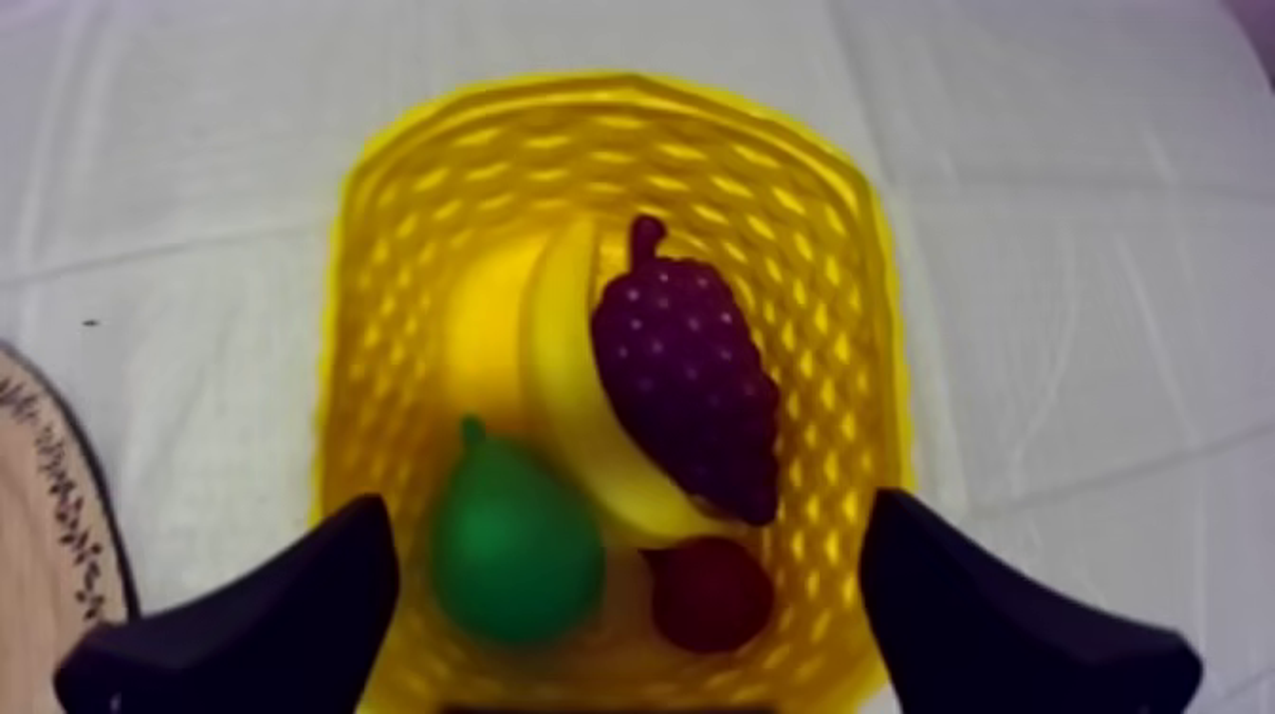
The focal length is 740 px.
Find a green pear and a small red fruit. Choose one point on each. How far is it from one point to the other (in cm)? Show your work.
Green pear: pixel (515, 553), depth: about 23.4 cm
Small red fruit: pixel (712, 595), depth: about 25.8 cm
Gap in the image plane: about 7.0 cm
Depth gap = 25.8 - 23.4 = 2.4 cm
Straight-line distance = sqrt(gap in the image plane^2 + depth gap^2) = sqrt(7.0^2 + 2.4^2) = 7.4 cm
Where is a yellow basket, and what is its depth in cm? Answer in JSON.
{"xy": [608, 107], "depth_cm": 24.6}
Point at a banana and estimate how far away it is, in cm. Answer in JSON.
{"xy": [562, 380], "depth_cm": 27.7}
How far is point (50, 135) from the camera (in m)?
0.30
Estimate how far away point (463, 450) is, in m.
0.28
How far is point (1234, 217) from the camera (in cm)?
41.9
